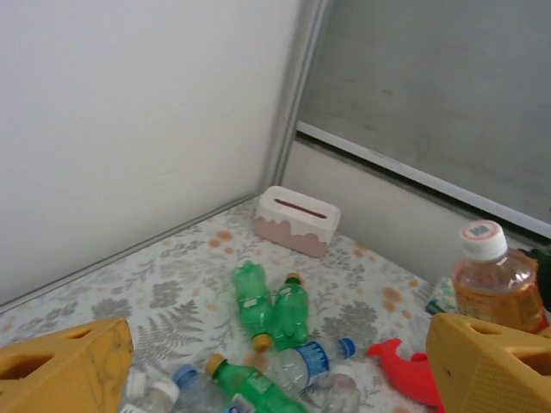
<question>Does the camera see the spot at (256, 99) from a shorter distance than the spot at (312, 344)? True or false?</question>
<answer>false</answer>
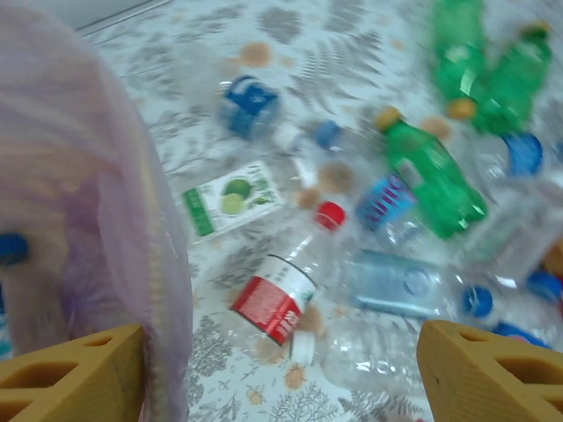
<question>Does the camera see the spot at (214, 17) from a shorter distance than the spot at (207, 188)? True or false?</question>
<answer>false</answer>
